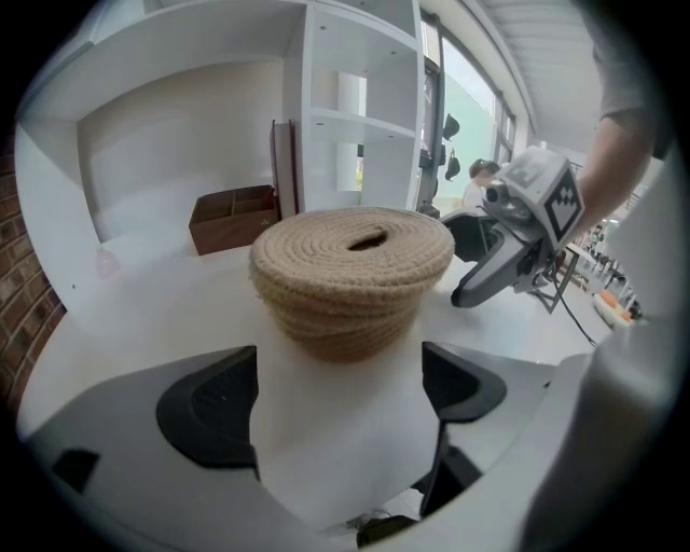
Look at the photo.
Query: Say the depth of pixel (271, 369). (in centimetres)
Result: 14.3 cm.
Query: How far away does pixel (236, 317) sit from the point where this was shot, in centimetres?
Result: 18.6 cm.
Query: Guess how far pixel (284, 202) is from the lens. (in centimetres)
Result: 32.3 cm.
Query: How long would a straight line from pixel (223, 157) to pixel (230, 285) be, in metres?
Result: 0.457 m.
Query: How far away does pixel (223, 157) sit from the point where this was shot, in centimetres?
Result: 37.9 cm.
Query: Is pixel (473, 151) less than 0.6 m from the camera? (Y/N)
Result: N.
